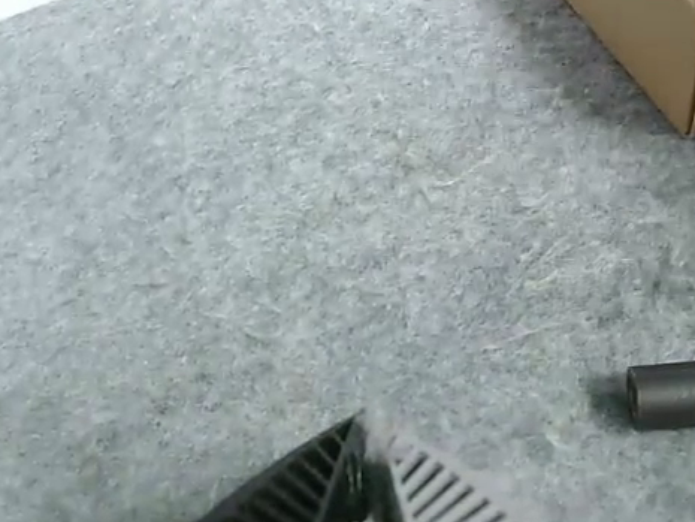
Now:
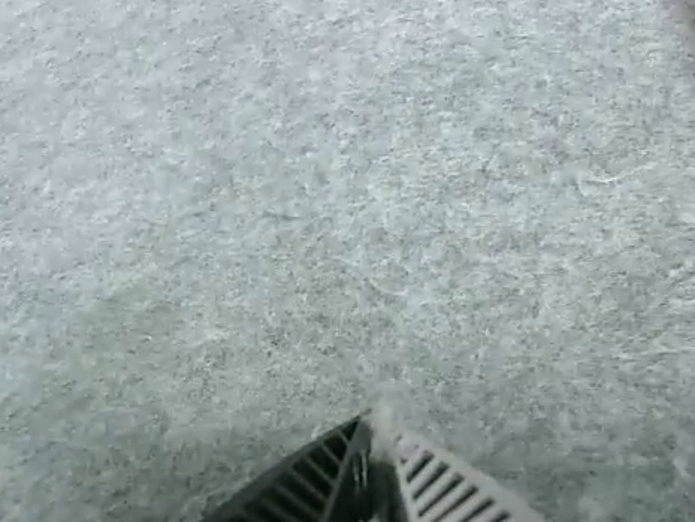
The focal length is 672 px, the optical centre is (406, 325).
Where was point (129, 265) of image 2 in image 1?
[7, 368]
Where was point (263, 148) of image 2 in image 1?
[123, 223]
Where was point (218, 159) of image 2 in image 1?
[80, 242]
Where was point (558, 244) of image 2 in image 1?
[414, 253]
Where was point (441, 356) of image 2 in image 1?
[324, 387]
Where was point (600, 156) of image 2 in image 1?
[441, 161]
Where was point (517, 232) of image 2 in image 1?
[376, 250]
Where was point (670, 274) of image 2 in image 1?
[521, 258]
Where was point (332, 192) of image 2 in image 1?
[195, 250]
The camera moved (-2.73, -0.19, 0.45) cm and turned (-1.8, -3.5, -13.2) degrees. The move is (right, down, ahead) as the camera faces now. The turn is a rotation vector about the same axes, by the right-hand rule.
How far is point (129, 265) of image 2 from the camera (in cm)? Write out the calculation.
In image 1: (7, 368)
Lens distortion: small
Corrected for the turn = (7, 368) rotated by (1.8, 3.5, 13.2) degrees = (63, 261)
Parallax in x = 63 - 129 = -66 px
Pixels from centre = 63 - 406 = -343 px
Depth = (focal length * move right - pixels from centre * move ahead) / parallax = (672 * (-2.73) - (-343) * 0.45) / (-66) = (-1834.56 - (-154.35)) / (-66) = -1680.21 / (-66) = 25.5 cm
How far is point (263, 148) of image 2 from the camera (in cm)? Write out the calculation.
In image 1: (123, 223)
Lens distortion: small
Corrected for the turn = (123, 223) rotated by (1.8, 3.5, 13.2) degrees = (201, 148)
Parallax in x = 201 - 263 = -62 px
Pixels from centre = 201 - 406 = -205 px
Depth = (focal length * move right - pixels from centre * move ahead) / parallax = (672 * (-2.73) - (-205) * 0.45) / (-62) = (-1834.56 - (-92.25)) / (-62) = -1742.31 / (-62) = 28.1 cm
